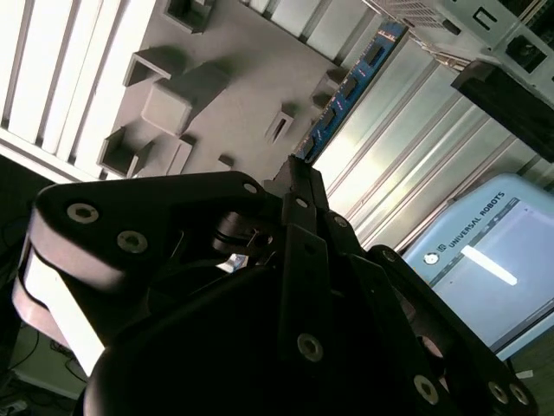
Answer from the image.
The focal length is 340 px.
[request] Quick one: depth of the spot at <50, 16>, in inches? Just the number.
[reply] 12.9
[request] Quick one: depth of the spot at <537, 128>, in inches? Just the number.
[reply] 8.2
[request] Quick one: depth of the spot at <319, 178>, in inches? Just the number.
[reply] 6.0
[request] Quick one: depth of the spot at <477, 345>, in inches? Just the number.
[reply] 3.7
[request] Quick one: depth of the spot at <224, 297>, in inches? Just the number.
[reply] 2.9
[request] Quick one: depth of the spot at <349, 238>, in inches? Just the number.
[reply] 4.7
